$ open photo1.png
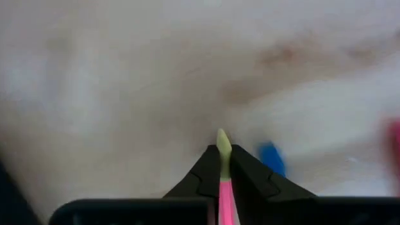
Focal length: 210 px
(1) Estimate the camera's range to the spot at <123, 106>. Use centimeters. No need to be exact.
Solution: The spot at <123, 106> is at a depth of 13 cm.
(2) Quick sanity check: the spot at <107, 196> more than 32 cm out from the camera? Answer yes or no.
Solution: no
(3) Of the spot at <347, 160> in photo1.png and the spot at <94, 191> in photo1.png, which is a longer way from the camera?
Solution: Seen from the camera, of the spot at <347, 160> in photo1.png and the spot at <94, 191> in photo1.png the further one is the spot at <94, 191> in photo1.png.
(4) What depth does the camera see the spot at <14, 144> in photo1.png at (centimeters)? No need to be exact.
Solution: From where the picture was taken, the spot at <14, 144> in photo1.png is about 14 cm away.
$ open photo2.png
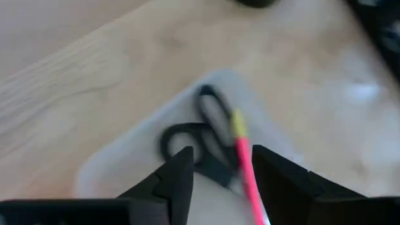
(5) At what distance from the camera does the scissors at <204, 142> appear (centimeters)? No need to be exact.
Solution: The photo places the scissors at <204, 142> at a depth of 17 cm.
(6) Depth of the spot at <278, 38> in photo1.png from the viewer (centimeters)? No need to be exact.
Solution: The camera is separated from the spot at <278, 38> in photo1.png by 11 cm.
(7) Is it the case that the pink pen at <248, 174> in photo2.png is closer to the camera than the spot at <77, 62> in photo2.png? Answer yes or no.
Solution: no
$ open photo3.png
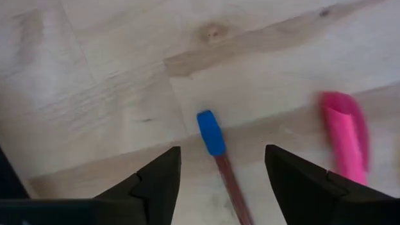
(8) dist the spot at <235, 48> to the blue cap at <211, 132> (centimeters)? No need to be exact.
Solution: The real-world distance between the spot at <235, 48> and the blue cap at <211, 132> is approximately 5 cm.
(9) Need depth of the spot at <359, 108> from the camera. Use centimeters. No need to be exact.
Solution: From where the picture was taken, the spot at <359, 108> is about 12 cm away.
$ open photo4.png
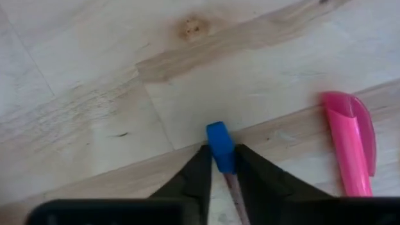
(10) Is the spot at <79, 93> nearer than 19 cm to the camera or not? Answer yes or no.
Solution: yes
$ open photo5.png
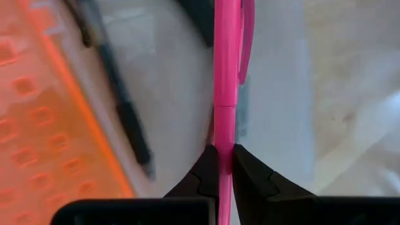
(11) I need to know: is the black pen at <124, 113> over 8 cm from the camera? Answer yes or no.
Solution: yes
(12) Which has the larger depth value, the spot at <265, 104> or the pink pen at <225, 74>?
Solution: Of the spot at <265, 104> and the pink pen at <225, 74>, the camera is farther from the spot at <265, 104>.
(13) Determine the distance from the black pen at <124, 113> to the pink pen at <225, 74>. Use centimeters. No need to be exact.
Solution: distance from the black pen at <124, 113> to the pink pen at <225, 74> is roughly 7 cm
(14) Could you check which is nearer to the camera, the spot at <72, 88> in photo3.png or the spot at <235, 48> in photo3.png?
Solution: Checking the spot at <72, 88> in photo3.png against the spot at <235, 48> in photo3.png, the one with less depth is the spot at <235, 48> in photo3.png.
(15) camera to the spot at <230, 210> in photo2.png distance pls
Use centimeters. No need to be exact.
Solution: The estimated depth of the spot at <230, 210> in photo2.png from the camera is 17 cm.
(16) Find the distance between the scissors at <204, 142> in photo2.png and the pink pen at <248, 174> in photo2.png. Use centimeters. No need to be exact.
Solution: A straight line from the scissors at <204, 142> in photo2.png to the pink pen at <248, 174> in photo2.png would be 5 cm long.
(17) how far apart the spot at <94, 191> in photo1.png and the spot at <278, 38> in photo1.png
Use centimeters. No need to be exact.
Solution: A straight line from the spot at <94, 191> in photo1.png to the spot at <278, 38> in photo1.png would be 15 cm long.
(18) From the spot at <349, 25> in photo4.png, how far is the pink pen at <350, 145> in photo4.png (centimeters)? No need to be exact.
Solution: As the crow flies, the spot at <349, 25> in photo4.png to the pink pen at <350, 145> in photo4.png is 6 cm.
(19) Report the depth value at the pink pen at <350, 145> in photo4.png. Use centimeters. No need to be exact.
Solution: From where the picture was taken, the pink pen at <350, 145> in photo4.png is about 10 cm away.
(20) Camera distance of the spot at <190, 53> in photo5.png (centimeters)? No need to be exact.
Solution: The camera depth at the spot at <190, 53> in photo5.png is 14 cm.
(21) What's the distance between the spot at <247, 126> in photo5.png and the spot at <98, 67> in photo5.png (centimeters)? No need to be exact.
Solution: A string stretched from the spot at <247, 126> in photo5.png to the spot at <98, 67> in photo5.png would measure 12 cm.
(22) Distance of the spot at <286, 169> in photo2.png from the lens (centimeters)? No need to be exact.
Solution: From where the picture was taken, the spot at <286, 169> in photo2.png is about 8 cm away.
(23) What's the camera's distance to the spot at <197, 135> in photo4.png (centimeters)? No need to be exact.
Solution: The range from the camera to the spot at <197, 135> in photo4.png is 11 cm.
